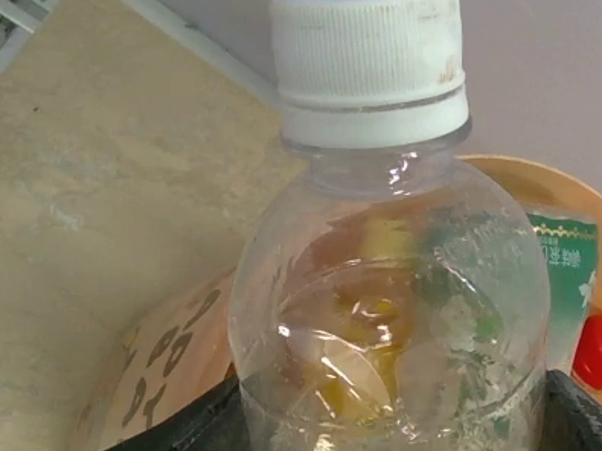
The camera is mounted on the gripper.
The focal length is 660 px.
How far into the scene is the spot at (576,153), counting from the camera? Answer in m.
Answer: The spot at (576,153) sits about 0.401 m away.
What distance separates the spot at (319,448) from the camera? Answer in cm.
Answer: 10.8 cm.
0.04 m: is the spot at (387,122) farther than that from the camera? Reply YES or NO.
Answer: YES.
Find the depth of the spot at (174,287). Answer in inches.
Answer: Roughly 16.3 in from the viewpoint.
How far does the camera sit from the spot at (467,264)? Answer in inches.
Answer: 4.1 in from the camera.
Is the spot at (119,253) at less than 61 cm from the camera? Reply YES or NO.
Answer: YES.
